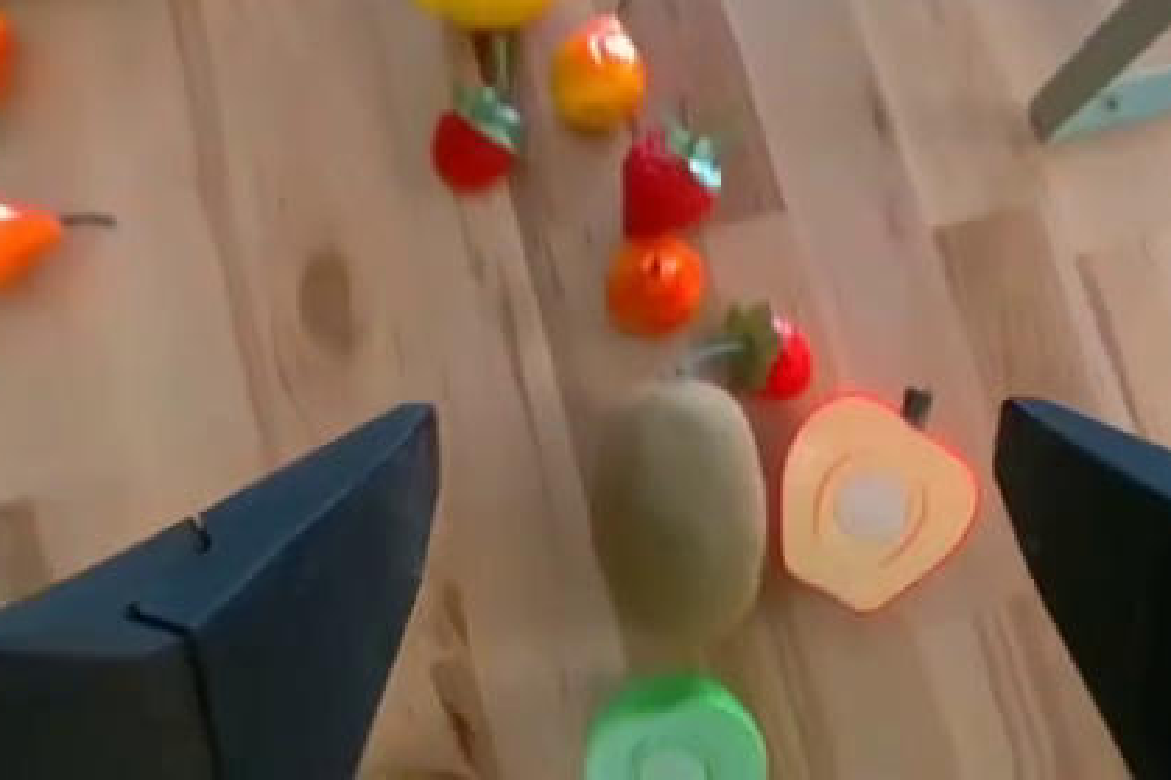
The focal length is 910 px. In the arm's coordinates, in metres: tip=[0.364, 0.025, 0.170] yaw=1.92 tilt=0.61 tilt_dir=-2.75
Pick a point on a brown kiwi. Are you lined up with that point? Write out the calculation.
Brown kiwi: at (680, 507)
Going straight down, the gripper lands at: (703, 473)
Offset right in the picture ~ -0.006 m
Offset up in the picture ~ -0.008 m
Picture right, in the arm's axes = (cos(yaw), sin(yaw)) = (cos(1.92), sin(1.92)) = (-0.342, 0.940)
Picture up, in the arm's axes = (-sin(yaw), cos(yaw)) = (-0.940, -0.342)
Move = offset right * picture right + offset up * picture up = -0.006 * (-0.342, 0.940) + (-0.008) * (-0.940, -0.342) = (0.010, -0.003) m
New position = tip + move = (0.364, 0.025) + (0.010, -0.003) = (0.374, 0.022) m
Distance to move = sqrt(0.010**2 + (-0.003)**2) = 0.010 m
Lined up (within 0.02 m)? 0.010 < 0.02, so yes
